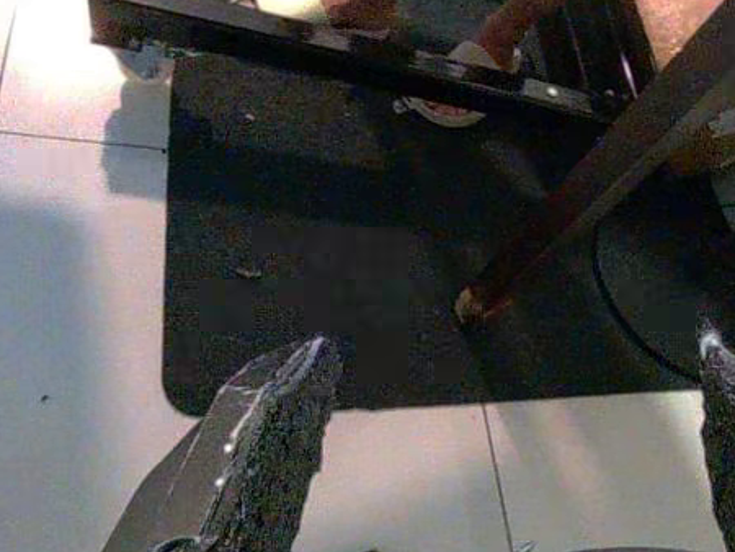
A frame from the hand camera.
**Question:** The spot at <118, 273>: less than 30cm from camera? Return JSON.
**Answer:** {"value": false}

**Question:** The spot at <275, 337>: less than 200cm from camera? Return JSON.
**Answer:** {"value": true}

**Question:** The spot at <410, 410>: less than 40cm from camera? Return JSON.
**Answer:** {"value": false}

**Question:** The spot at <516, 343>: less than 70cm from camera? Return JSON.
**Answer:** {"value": false}

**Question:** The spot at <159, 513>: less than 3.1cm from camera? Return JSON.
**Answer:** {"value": false}

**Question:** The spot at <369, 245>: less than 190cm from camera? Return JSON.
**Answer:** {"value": true}

